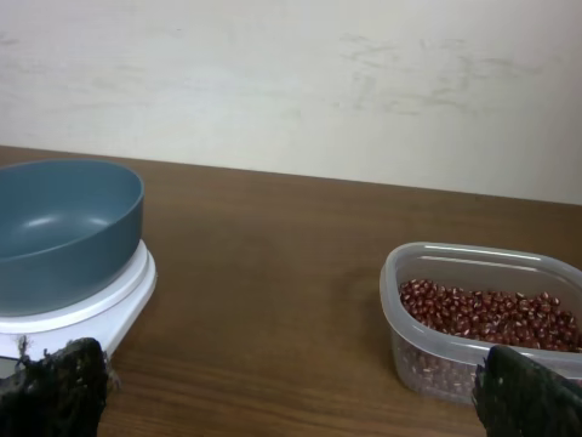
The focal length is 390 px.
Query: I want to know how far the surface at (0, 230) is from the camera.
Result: 35.6 cm
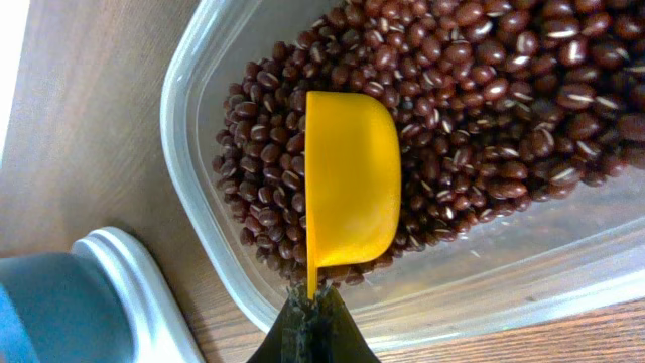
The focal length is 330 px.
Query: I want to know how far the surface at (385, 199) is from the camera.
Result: 9.6 cm
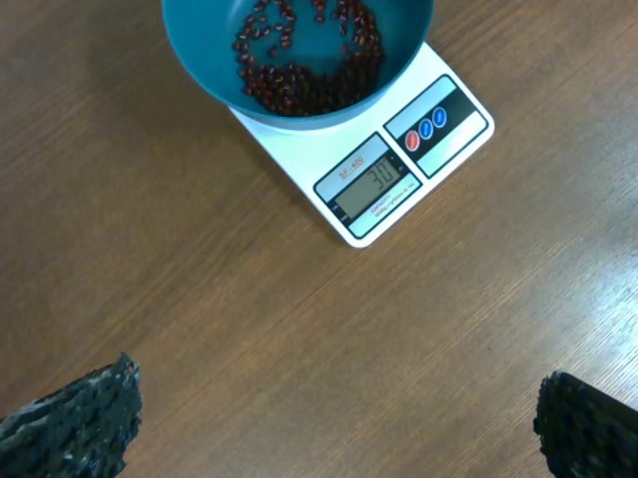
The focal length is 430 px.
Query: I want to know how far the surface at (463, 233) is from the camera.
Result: 34.2 cm
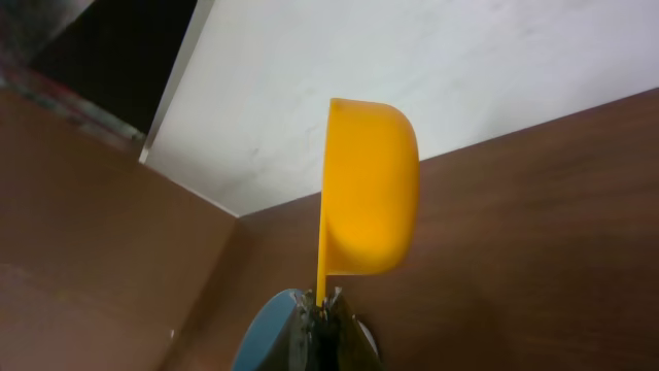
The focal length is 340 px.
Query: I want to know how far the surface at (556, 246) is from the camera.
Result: 29.5 cm
